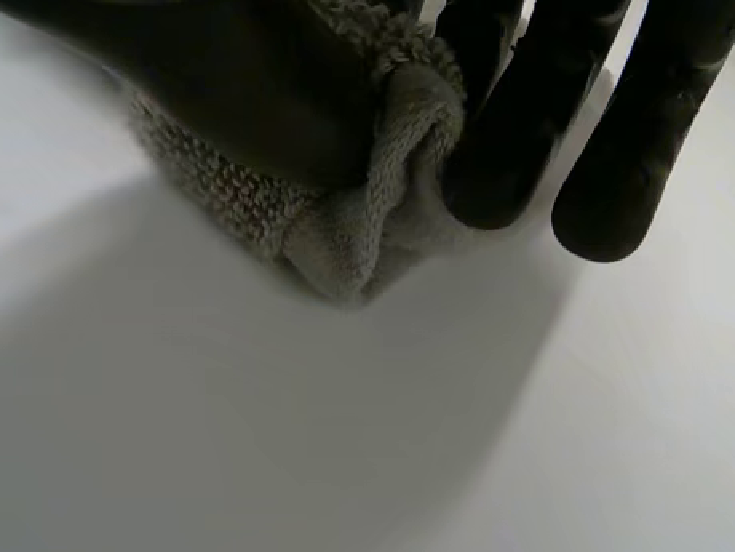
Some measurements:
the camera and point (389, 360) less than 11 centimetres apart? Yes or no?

no

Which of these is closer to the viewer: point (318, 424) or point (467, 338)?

In the depth comparison of point (318, 424) and point (467, 338), the closer one is point (318, 424).

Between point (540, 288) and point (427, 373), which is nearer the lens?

Out of point (427, 373) and point (540, 288), closest to the camera is point (427, 373).

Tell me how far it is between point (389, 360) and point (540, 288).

Point (540, 288) lies at a distance from point (389, 360) of about 8.5 centimetres.

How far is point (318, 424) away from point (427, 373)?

Point (427, 373) lies at a distance from point (318, 424) of about 4.7 centimetres.

